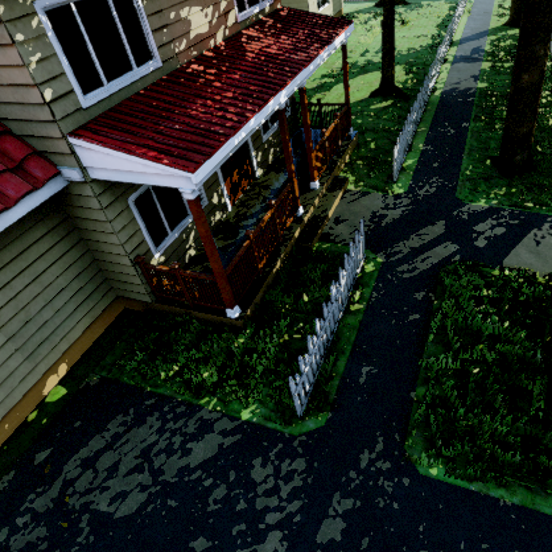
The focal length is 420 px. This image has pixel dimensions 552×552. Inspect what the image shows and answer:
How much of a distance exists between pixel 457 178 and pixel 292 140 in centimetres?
518

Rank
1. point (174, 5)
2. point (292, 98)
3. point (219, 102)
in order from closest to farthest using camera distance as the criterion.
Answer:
point (219, 102) < point (174, 5) < point (292, 98)

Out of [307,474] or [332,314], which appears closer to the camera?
[307,474]

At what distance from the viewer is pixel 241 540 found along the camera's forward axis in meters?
5.75

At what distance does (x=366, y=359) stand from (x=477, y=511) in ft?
9.06

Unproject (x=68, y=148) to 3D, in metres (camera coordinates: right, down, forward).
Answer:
(-3.02, -1.90, 6.57)

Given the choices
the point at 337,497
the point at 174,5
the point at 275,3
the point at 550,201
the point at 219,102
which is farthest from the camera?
the point at 275,3

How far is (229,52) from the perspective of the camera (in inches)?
351

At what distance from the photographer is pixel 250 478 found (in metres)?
6.29

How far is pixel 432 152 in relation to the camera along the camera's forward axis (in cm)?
1219

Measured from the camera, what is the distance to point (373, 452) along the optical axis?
20.4 ft

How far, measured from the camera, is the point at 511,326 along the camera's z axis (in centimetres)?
728

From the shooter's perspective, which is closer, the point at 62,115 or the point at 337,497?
the point at 337,497

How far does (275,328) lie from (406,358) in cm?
246

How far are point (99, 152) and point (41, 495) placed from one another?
505 cm

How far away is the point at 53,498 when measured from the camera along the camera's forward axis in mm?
6621

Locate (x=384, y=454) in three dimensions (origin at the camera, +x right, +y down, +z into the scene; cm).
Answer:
(163, 261, 615)

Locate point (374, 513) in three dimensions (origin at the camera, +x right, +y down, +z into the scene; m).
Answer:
(1.34, 3.15, 5.64)

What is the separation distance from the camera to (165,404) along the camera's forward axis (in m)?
7.41

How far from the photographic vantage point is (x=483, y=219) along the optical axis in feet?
31.4

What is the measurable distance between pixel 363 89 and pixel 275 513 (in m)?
15.5

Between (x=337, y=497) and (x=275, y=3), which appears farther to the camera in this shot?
(x=275, y=3)

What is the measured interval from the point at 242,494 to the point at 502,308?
18.2ft
